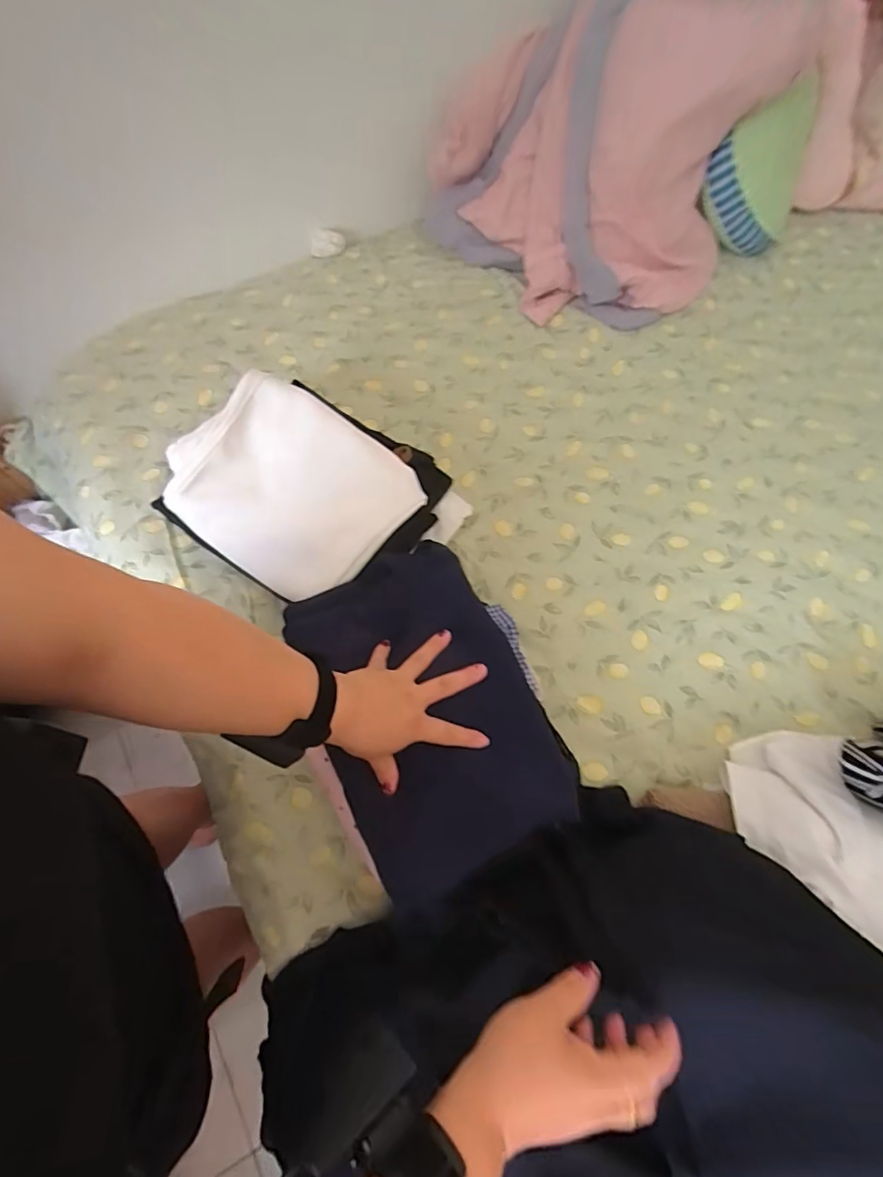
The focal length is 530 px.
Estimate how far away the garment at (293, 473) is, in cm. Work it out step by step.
Endpoints: (212, 416), (365, 565)
Actual size ≈ 25.9 cm
Size in pixels = √((365 − 212)² + (565 − 416)²) = 214 px
Depth = focal length × actual size ÷ size in pixels = 530 × 25.9 ÷ 214 = 64.1 cm
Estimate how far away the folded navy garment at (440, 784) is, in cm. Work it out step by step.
Endpoints: (359, 574), (500, 856)
Actual size ≈ 32.1 cm
Size in pixels = √((500 − 359)² + (856 − 574)²) = 315 px
Depth = focal length × actual size ÷ size in pixels = 530 × 32.1 ÷ 315 = 54.0 cm
